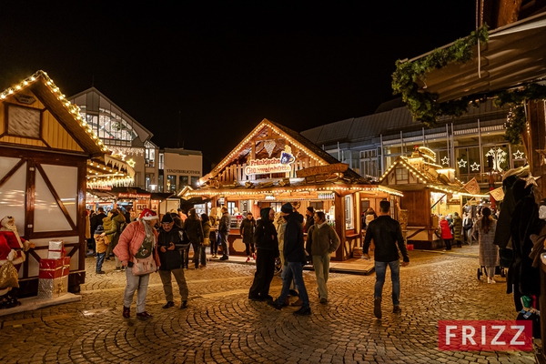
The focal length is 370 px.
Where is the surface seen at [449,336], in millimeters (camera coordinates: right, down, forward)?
(2475, 2157, 5168)

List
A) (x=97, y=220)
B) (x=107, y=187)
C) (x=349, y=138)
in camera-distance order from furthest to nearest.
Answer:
(x=349, y=138)
(x=107, y=187)
(x=97, y=220)

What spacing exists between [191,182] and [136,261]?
38593mm

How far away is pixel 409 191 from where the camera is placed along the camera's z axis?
1867 centimetres

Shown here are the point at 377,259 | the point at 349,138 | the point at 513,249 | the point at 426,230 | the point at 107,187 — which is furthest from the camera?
the point at 349,138

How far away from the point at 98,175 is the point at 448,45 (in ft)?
36.0

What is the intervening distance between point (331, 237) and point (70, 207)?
5.87m

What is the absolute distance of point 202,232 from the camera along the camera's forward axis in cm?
1170

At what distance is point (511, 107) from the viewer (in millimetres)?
6355

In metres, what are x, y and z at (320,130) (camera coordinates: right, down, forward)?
(5.22, -5.62, 40.41)

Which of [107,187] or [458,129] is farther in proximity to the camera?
[458,129]

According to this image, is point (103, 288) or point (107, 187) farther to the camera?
point (107, 187)

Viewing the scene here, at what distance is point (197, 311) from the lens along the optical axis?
259 inches

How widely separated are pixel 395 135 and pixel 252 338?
31.2 meters

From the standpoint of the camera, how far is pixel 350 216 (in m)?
19.1

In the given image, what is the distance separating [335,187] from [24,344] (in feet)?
30.8

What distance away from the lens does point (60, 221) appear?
8156 millimetres

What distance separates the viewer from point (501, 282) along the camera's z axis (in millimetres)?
8836

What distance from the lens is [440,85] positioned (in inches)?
149

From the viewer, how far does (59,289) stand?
292 inches

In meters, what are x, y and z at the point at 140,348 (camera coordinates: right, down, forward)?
(-1.73, 2.18, 4.84)

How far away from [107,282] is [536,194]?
9207mm

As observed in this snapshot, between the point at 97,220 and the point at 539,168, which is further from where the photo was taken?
the point at 97,220
